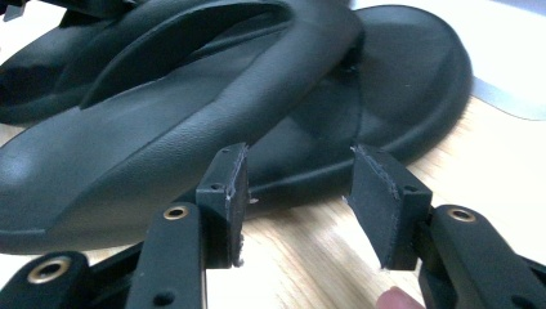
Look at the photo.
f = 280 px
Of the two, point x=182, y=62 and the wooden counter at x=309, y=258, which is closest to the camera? The wooden counter at x=309, y=258
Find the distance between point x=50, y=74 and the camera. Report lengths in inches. Approximately 8.2 inches
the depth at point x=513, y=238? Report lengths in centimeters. Approximately 11.8 centimeters
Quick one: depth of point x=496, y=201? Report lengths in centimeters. Approximately 12.8 centimeters
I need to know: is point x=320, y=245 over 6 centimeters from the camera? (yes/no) Yes
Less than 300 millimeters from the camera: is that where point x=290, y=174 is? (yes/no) Yes
